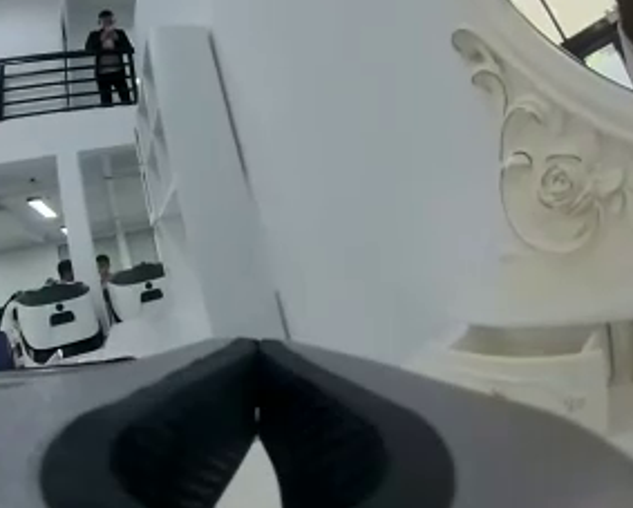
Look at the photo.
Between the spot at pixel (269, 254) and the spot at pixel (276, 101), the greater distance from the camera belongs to the spot at pixel (269, 254).
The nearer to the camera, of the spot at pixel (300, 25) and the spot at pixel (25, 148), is the spot at pixel (300, 25).
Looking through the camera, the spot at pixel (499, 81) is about 0.364 metres away.
